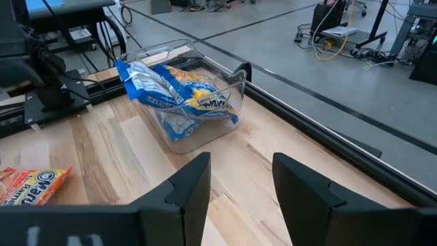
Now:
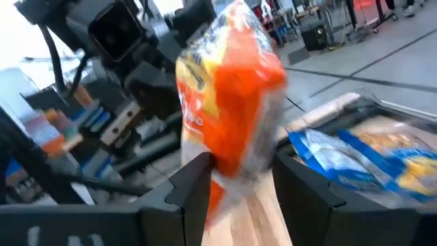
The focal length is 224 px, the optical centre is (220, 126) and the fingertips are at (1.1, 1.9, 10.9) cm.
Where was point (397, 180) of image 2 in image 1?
[185, 100]
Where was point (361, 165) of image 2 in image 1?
[168, 91]
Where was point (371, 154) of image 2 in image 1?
[175, 83]
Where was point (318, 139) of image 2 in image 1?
[140, 68]
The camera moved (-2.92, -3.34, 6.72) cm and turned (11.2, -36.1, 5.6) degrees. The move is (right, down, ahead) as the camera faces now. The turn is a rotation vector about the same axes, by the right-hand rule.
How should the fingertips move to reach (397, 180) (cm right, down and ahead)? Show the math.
Same point in image 1: (185, 100)
Lens distortion: small
Without the rotation = (185, 100) rotated by (-11.2, 36.1, -5.6) degrees = (335, 141)
Parallax in x = 335 − 397 = -62 px
Pixels from centre = 335 − 220 = 115 px
Depth = (focal length × move right − pixels from centre × move ahead) ÷ parallax = (224 × (-2.92) − 115 × 6.72) ÷ (-62) = (-654.08 − 772.8) ÷ (-62) = -1426.88 ÷ (-62) = 23.0 cm
Right of the camera ≈ 18.4 cm
Down from the camera ≈ 5.7 cm
Offset = (right, down, depth) − fingertips = (18.4, 5.7, 23.0) − (1.1, 1.9, 10.9) = (17.3, 3.8, 12.1) cm
Between the fingers? no
